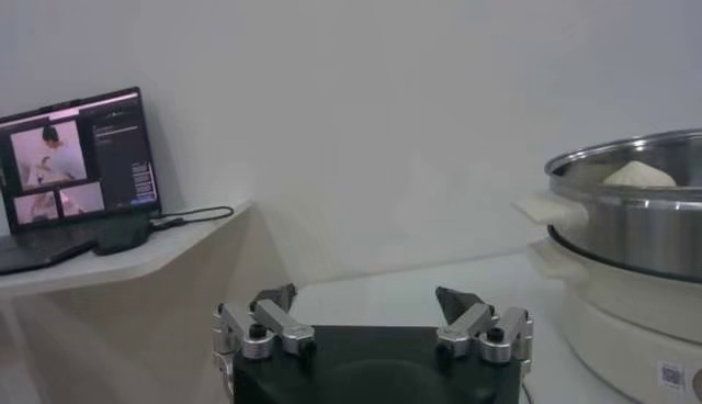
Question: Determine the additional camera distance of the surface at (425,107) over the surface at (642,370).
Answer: 0.332 meters

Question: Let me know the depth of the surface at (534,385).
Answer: 0.385 meters

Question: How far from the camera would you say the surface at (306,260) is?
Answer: 0.727 meters

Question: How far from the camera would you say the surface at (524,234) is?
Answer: 0.675 meters

